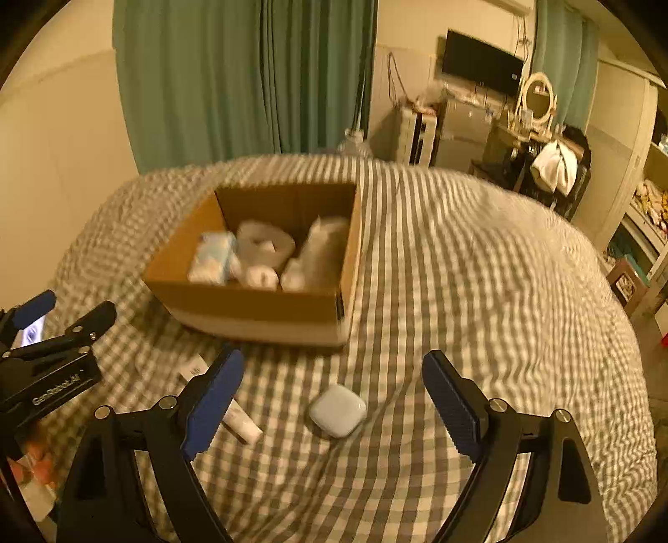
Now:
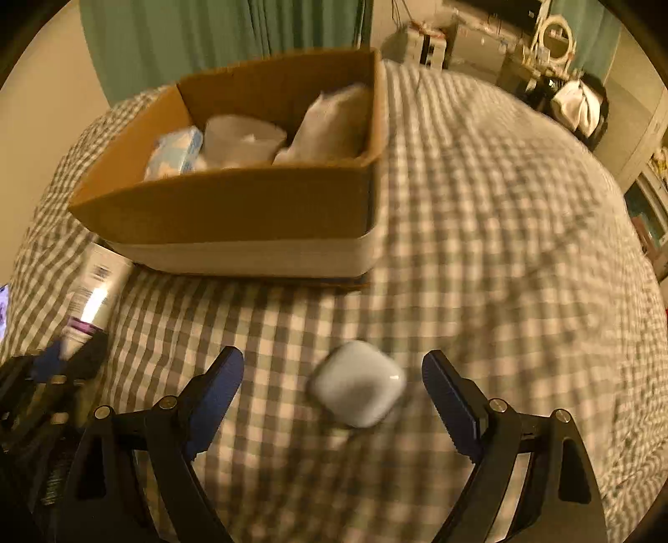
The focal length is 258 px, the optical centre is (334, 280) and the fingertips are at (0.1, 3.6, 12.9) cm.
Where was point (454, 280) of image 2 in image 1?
[402, 347]
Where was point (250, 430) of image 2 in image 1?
[266, 439]
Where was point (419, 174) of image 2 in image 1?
[386, 274]
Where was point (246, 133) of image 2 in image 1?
[267, 239]
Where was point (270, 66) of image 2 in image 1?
[285, 188]
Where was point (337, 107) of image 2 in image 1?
[328, 236]
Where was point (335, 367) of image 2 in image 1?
[323, 400]
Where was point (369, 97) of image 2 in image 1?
[347, 231]
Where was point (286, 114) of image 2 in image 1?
[296, 223]
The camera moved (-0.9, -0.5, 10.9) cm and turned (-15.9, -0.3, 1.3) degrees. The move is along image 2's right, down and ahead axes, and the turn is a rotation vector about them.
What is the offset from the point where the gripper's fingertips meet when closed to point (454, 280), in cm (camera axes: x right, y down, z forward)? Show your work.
Match in image 1: (402, 347)
Lens distortion: too large to triangulate
Depth by eye ≈ 16.8 cm
Right of the camera ≈ 8.5 cm
Down from the camera ≈ 0.0 cm
From the fingertips = (right, down, depth) - fingertips = (8.5, 0.0, 16.8) - (0.1, 3.6, 12.9) = (8.4, -3.6, 3.9) cm
Between the fingers? no
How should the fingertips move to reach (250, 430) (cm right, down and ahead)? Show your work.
Match in image 1: (266, 439)
Lens distortion: too large to triangulate
Depth by eye ≈ 14.3 cm
Right of the camera ≈ -5.5 cm
Down from the camera ≈ 9.9 cm
From the fingertips = (right, down, depth) - fingertips = (-5.5, 9.9, 14.3) - (0.1, 3.6, 12.9) = (-5.6, 6.3, 1.4) cm
Between the fingers? no
